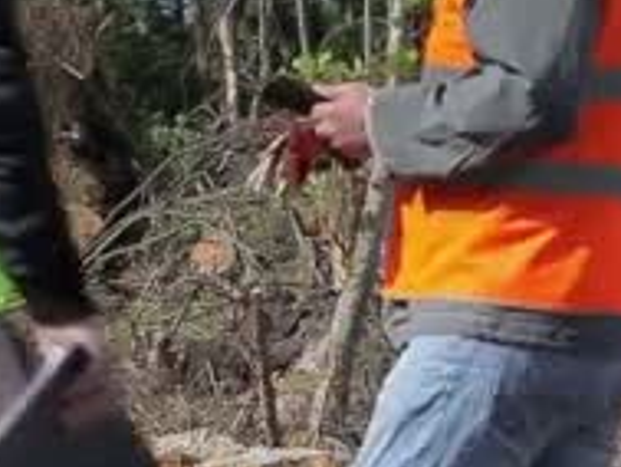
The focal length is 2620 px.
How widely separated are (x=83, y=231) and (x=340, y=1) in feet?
102

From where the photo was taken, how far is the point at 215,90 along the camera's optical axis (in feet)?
34.2

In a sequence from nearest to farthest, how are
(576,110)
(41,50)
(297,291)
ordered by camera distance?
(576,110) → (297,291) → (41,50)

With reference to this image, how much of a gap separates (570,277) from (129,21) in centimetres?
2979

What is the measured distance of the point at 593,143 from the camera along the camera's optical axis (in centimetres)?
415

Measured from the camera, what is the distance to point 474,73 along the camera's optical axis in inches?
160

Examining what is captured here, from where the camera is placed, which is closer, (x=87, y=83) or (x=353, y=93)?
(x=353, y=93)

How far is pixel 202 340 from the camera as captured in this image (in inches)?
364

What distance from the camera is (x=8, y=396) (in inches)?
149

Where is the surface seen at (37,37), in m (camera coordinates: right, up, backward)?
(-1.30, 0.93, -12.54)

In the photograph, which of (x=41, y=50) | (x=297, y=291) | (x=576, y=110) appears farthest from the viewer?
(x=41, y=50)

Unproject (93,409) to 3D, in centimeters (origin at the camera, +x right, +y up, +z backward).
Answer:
(-31, -25, -380)

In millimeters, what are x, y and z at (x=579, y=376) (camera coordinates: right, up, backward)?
(431, -229, -4172)

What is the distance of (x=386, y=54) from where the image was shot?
9675 mm

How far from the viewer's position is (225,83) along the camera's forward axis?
9080 millimetres

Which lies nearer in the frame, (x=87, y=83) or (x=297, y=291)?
(x=297, y=291)

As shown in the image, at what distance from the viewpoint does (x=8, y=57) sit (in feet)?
11.9

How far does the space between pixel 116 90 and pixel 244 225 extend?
5.90 metres

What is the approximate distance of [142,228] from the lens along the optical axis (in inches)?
387

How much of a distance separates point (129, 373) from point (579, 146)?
5.04 m

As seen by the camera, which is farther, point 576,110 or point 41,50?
point 41,50

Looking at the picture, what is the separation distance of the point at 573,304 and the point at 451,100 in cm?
38

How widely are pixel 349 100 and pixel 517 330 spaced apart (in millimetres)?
486
